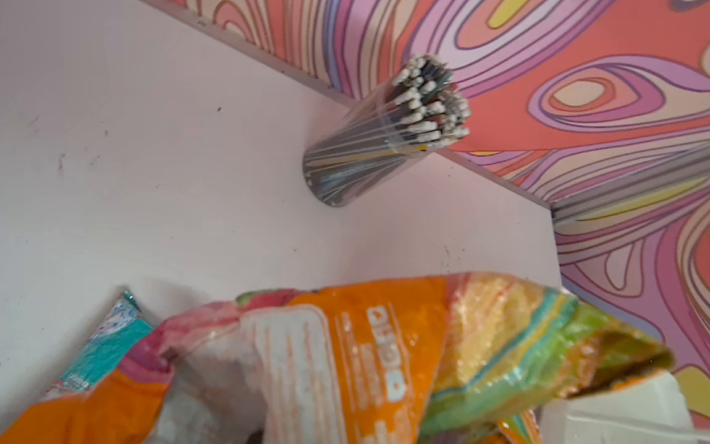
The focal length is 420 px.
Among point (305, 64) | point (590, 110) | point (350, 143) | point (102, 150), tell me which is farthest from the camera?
point (590, 110)

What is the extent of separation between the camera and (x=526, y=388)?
3.52 inches

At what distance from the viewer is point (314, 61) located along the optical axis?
57.3 cm

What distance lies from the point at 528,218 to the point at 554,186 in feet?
0.332

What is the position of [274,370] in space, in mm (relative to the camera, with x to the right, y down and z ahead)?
(-16, 26, 77)

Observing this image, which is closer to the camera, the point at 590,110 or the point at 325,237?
the point at 325,237

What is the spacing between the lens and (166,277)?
0.371 m

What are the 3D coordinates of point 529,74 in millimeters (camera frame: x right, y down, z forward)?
(236, -190, 608)

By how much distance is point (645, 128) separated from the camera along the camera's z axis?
70.6 cm

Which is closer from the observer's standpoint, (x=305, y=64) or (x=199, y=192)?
(x=199, y=192)

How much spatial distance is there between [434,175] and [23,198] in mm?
533

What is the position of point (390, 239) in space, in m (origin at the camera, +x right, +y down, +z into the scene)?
(0.045, 0.022, 0.569)

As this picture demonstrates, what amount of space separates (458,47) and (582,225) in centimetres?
49.6

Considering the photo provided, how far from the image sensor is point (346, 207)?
21.08 inches

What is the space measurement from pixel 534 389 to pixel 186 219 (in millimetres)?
374

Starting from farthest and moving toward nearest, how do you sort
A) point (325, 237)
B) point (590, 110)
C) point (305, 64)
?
point (590, 110), point (305, 64), point (325, 237)

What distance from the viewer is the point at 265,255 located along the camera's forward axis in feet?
1.456

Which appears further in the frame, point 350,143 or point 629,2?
point 629,2

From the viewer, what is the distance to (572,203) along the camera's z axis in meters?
0.886

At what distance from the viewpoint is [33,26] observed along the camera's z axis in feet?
1.177

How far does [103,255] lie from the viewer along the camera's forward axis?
0.342m

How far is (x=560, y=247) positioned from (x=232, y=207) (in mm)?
722

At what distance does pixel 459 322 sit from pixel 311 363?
1.24 inches
